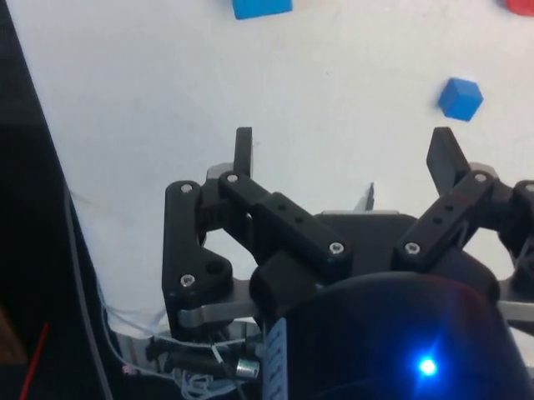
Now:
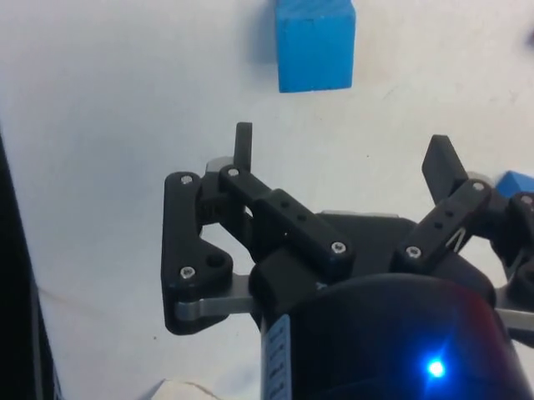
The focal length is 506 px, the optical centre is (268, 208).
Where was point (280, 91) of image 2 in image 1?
[237, 18]
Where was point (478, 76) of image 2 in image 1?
out of view
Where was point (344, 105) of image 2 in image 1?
[299, 29]
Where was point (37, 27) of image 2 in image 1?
out of view
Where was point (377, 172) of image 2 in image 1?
[337, 88]
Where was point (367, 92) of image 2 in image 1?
[317, 16]
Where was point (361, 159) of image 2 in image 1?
[322, 77]
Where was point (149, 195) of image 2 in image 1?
[151, 121]
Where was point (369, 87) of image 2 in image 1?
[318, 12]
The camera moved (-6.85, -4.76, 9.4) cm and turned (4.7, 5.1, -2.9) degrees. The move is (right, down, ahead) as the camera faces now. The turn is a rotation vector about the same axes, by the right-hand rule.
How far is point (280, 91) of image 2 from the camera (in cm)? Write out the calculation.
Same point in image 1: (237, 18)
Lens distortion: small
Corrected for the turn = (237, 18) rotated by (-4.7, -5.1, 2.9) degrees = (201, 60)
Shift in x = 201 - 280 = -79 px
Pixels from centre = 201 - 268 = -67 px
Depth = (focal length * move right - pixels from centre * move ahead) / shift = (506 * (-6.85) - (-67) * 9.4) / (-79) = (-3466.1 - (-629.8)) / (-79) = -2836.3 / (-79) = 35.9 cm
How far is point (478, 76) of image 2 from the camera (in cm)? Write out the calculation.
Same point in image 1: out of view, so can't triangulate
Depth by eye: about 40.2 cm
